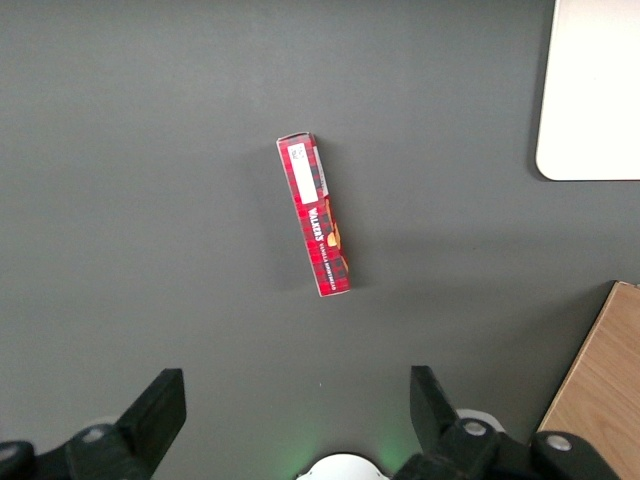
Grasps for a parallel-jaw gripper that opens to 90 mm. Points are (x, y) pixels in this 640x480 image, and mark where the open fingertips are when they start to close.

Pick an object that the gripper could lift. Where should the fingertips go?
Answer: [[295, 219], [339, 207]]

